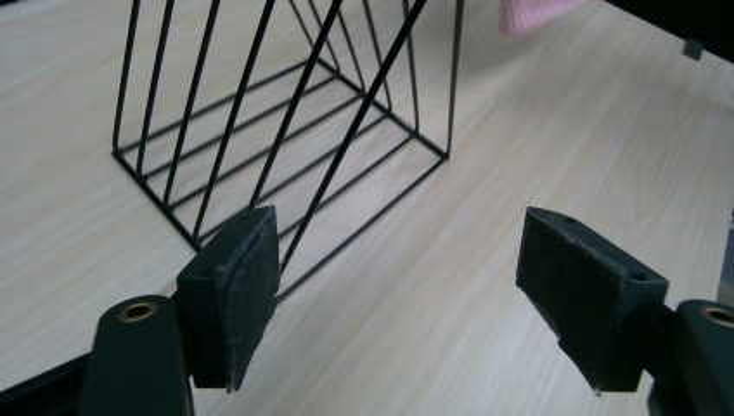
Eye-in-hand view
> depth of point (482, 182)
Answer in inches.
Around 12.0 inches.
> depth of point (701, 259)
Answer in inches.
Around 11.8 inches.
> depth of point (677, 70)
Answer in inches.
Around 17.9 inches.
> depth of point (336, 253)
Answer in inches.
Around 9.8 inches.
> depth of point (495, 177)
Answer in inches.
Around 12.3 inches.
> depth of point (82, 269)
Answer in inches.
Around 8.6 inches.
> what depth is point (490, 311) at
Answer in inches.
I'd estimate 9.7 inches.
